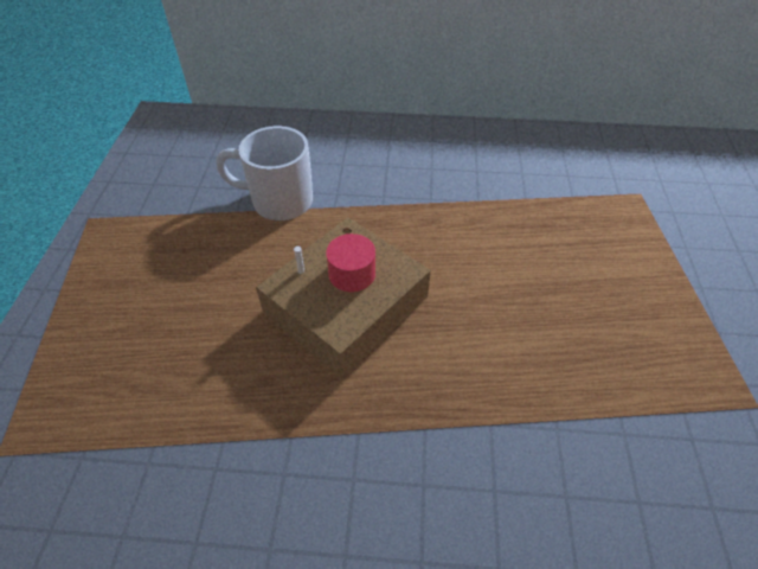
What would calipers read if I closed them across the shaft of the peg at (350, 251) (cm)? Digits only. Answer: 4.4
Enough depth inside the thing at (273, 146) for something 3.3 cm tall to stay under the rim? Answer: yes
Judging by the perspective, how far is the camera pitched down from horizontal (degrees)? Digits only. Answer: 51
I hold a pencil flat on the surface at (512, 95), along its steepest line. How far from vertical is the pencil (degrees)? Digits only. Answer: 0
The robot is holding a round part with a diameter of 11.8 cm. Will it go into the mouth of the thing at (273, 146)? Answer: no
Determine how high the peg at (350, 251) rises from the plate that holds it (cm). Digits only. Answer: 3.0
